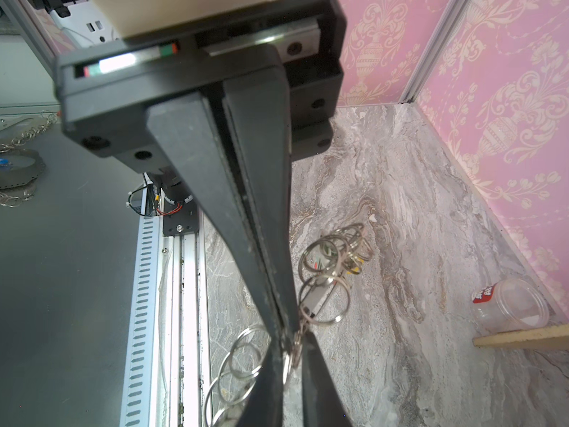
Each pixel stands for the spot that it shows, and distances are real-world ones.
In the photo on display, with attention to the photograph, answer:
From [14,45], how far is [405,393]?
3.525 feet

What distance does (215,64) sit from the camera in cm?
7.5

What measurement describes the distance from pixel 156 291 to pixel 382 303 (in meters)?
0.435

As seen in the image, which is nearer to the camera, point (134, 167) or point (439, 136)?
point (134, 167)

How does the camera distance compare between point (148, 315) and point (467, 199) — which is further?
point (467, 199)

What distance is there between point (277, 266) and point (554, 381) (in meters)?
0.672

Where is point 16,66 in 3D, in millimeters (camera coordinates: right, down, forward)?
(-657, -338, 610)

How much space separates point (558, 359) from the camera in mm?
455

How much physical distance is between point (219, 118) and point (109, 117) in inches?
1.27

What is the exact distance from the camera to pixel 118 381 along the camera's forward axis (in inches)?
15.52

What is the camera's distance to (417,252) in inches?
21.40

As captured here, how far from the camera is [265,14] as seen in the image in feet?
0.264

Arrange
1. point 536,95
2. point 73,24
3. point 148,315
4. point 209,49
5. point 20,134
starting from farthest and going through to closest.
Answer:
point 20,134 → point 536,95 → point 148,315 → point 73,24 → point 209,49

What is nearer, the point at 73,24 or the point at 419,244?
the point at 73,24

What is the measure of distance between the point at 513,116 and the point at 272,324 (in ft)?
2.530

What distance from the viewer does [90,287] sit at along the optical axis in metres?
0.457

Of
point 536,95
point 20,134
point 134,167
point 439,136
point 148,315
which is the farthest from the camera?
point 439,136

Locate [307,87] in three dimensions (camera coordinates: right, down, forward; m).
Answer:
(0.009, -0.048, 0.097)

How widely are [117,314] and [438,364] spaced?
1.902 feet

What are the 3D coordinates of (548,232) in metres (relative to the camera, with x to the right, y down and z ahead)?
(0.590, 0.039, 0.524)

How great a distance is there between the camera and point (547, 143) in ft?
1.646

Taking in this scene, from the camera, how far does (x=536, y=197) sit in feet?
1.762

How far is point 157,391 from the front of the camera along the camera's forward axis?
39.2 cm
